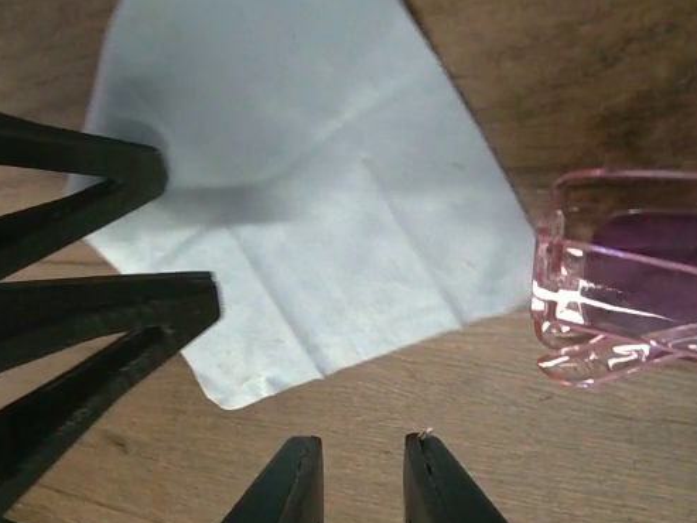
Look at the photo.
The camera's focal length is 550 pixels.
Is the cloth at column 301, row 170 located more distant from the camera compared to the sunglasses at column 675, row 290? yep
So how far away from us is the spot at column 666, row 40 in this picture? 107 mm
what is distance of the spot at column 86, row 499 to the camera 293 mm
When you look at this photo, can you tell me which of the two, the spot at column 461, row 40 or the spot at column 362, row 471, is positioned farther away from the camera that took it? the spot at column 362, row 471
